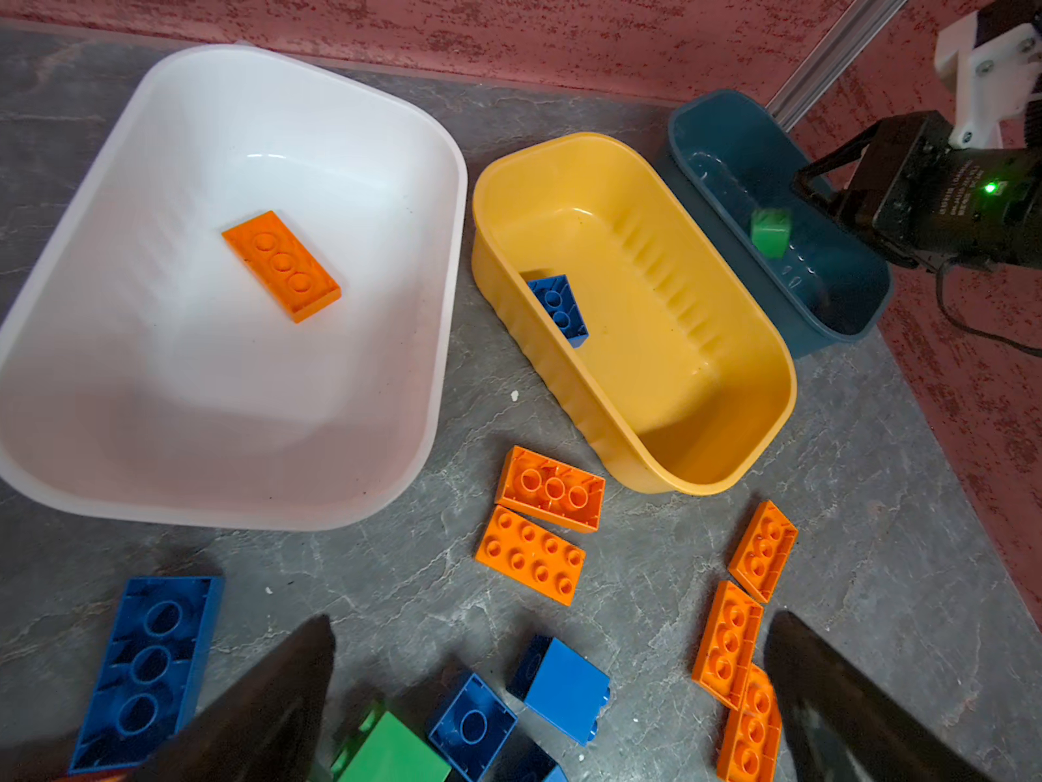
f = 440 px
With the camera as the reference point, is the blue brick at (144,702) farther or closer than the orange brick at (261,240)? Closer
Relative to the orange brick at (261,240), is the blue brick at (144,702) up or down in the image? Down
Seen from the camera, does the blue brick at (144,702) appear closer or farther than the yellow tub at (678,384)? Closer
